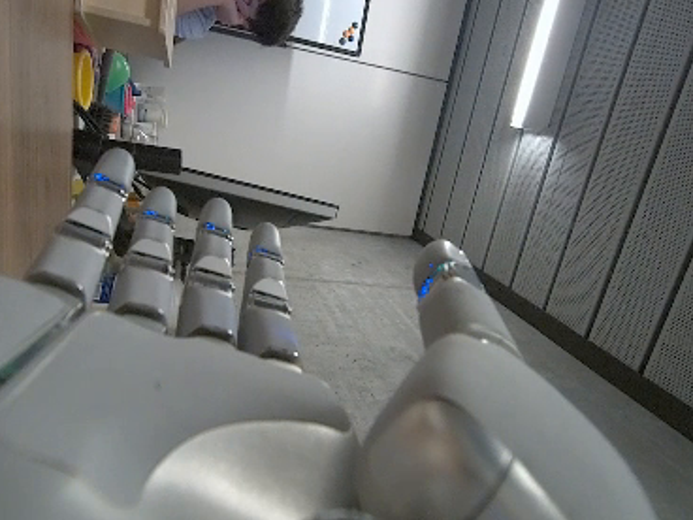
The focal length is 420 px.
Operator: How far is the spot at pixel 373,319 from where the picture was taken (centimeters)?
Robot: 155.4
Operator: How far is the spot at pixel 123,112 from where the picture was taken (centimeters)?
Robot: 91.7
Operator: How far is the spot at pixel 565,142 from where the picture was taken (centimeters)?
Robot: 172.1
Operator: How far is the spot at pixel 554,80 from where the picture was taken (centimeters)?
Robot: 172.2
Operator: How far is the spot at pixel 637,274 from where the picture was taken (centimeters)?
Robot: 147.0
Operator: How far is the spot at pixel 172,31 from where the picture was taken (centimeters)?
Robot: 58.5
